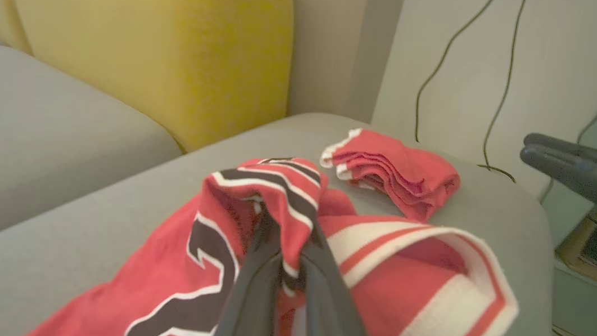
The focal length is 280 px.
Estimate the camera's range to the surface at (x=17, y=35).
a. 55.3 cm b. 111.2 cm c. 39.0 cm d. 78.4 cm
b

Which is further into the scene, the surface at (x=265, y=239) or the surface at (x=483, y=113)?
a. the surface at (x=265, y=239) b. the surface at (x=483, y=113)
b

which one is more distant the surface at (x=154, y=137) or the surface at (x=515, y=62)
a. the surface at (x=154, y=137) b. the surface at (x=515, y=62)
b

